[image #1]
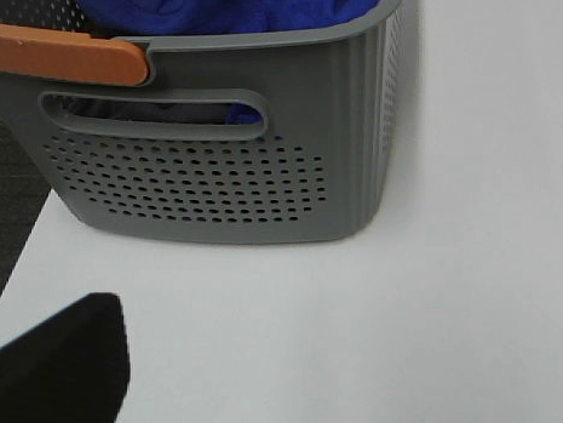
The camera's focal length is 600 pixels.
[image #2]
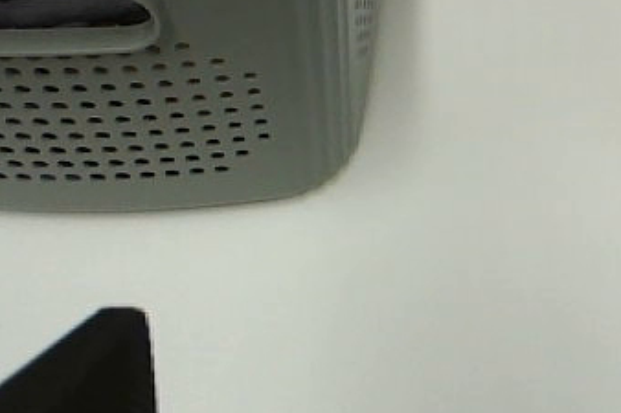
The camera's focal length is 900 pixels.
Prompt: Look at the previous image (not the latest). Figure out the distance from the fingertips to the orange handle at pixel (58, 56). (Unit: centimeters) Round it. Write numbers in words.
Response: Twenty-three centimetres

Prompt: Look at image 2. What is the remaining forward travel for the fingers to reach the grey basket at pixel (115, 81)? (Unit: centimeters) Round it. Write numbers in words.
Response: Twenty-one centimetres

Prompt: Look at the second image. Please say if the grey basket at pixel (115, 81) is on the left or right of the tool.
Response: Left

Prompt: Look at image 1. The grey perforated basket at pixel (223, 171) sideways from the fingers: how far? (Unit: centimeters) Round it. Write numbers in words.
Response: Eight centimetres to the left

